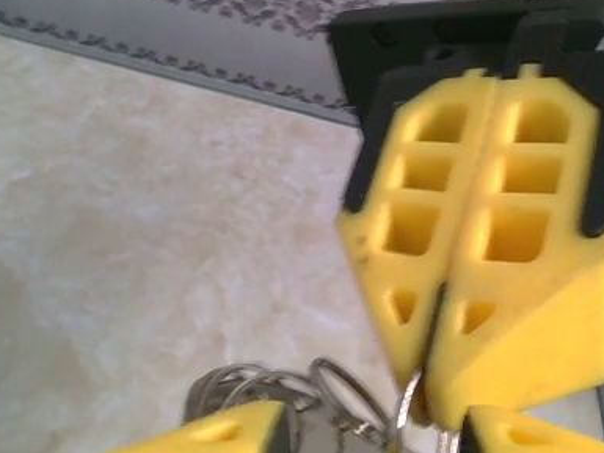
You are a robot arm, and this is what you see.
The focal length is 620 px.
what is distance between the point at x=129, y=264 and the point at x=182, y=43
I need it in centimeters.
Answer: 34.2cm
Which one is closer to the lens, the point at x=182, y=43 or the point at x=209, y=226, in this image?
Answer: The point at x=209, y=226
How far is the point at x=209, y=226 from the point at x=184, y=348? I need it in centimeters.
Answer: 11.8cm
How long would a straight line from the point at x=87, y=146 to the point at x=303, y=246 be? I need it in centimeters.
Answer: 21.5cm
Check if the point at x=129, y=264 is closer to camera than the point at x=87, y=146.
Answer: Yes
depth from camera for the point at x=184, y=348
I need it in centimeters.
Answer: 43.9cm
